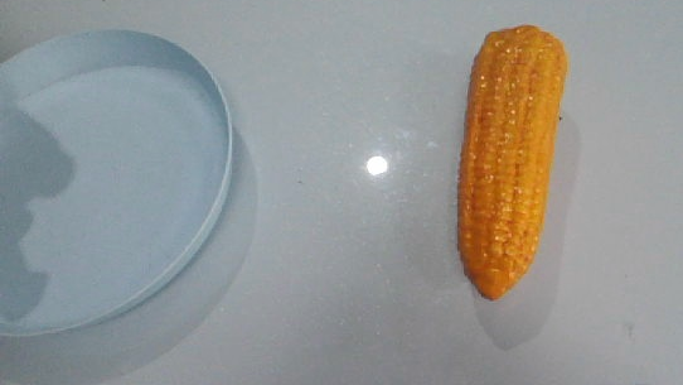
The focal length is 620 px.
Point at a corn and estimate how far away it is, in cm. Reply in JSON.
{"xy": [519, 66], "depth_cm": 28.9}
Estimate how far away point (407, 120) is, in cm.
33.8
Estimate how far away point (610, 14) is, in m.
0.347
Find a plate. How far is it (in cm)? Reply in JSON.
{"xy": [116, 126], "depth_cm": 36.1}
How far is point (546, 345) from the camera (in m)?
0.283
